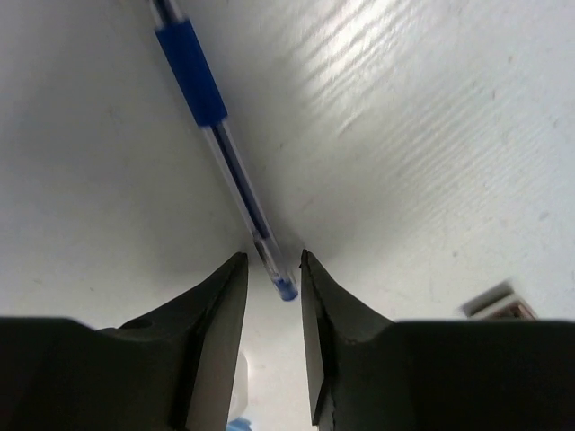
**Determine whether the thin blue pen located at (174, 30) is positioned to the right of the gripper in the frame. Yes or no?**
No

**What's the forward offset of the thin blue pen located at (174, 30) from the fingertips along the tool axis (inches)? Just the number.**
0.8

